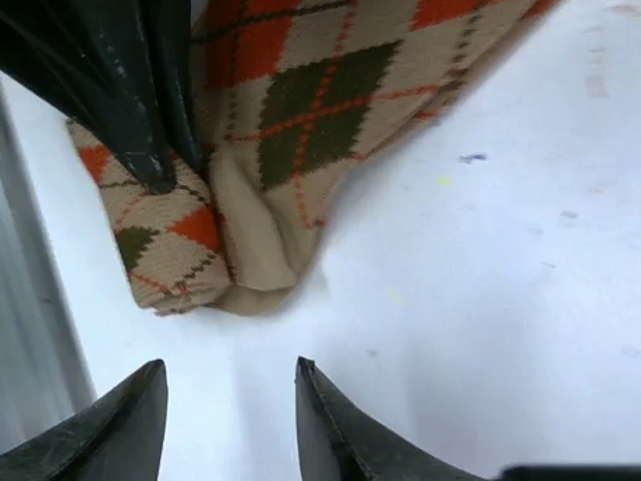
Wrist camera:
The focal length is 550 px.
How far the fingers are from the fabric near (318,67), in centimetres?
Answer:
roughly 9.7 centimeters
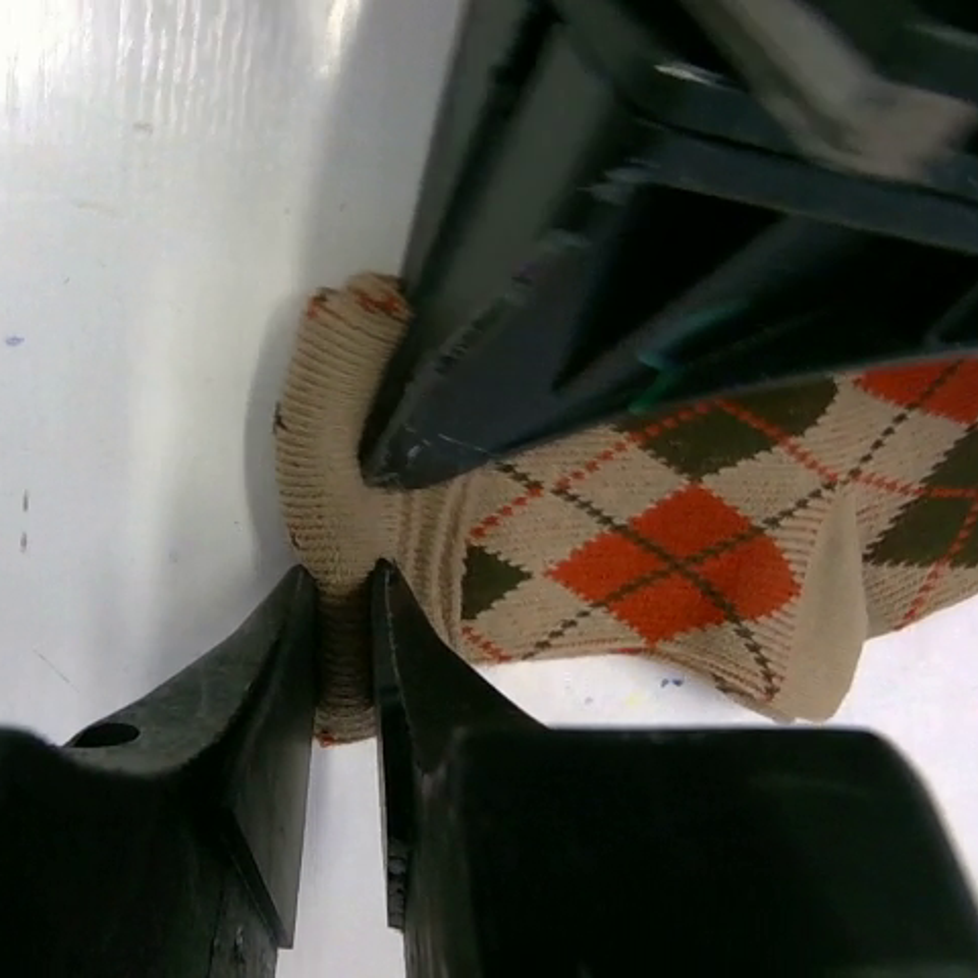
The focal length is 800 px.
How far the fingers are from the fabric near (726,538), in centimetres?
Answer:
roughly 8.2 centimeters
